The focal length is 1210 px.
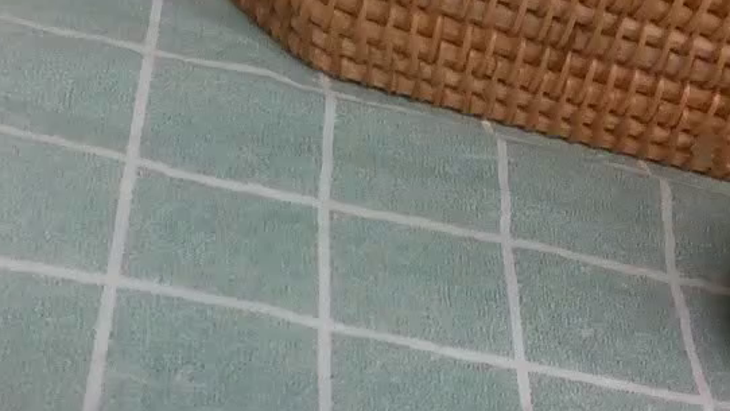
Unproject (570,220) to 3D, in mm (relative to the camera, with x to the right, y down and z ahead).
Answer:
(56, 4, 336)

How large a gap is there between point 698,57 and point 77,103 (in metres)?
0.161

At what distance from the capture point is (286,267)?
28.5 centimetres

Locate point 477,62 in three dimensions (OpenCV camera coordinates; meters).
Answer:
(0.030, -0.038, 0.325)

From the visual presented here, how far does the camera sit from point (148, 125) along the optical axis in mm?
304

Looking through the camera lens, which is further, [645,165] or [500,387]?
[645,165]

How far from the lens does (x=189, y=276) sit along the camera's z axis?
27.2 centimetres

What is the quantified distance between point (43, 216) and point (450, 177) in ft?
0.370

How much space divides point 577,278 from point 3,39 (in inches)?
6.29

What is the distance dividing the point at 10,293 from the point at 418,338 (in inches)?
3.65

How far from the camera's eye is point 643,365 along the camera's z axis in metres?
0.303

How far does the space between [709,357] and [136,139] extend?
0.155 m

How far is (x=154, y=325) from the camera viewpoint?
258 millimetres

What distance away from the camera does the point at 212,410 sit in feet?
0.809

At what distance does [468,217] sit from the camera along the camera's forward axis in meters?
0.322

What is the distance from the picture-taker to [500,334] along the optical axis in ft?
0.963

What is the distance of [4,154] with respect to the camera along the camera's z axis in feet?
0.920

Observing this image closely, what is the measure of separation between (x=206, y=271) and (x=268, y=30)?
0.094 metres

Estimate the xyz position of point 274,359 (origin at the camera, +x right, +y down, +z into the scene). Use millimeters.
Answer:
(-20, 33, 263)
